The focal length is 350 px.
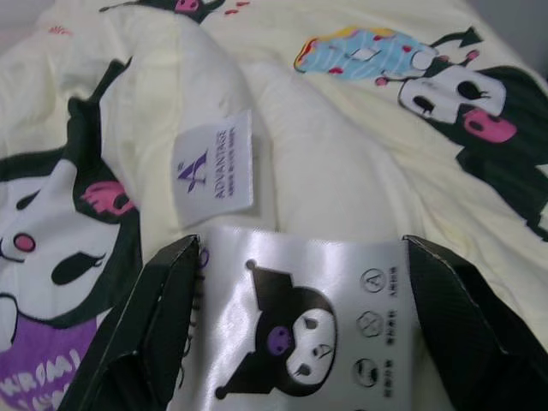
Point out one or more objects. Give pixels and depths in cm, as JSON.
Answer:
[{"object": "glossy cartoon label", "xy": [299, 329], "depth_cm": 9.7}, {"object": "white brand tag", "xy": [215, 168], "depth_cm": 12.5}]

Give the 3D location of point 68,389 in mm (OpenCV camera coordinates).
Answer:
(-36, 33, 61)

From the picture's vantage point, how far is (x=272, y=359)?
0.314ft

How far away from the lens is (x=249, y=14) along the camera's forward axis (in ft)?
1.61

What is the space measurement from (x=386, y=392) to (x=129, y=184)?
15.4cm

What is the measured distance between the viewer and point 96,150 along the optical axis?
0.736ft

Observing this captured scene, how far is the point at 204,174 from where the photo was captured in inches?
4.94

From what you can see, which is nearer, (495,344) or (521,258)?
(495,344)

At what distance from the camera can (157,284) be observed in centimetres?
7.9

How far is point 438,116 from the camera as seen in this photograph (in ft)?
0.98

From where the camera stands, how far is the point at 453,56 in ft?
1.18

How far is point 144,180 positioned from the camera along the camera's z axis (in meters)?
0.15

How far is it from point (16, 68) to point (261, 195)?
1.084 feet

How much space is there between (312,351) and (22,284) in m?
0.16

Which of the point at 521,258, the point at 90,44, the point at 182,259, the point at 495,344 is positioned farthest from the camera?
the point at 90,44

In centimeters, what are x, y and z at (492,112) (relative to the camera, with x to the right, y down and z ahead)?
(19.0, -7.8, 30.3)

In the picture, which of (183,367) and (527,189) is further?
(527,189)

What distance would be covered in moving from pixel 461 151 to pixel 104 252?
25.6 centimetres
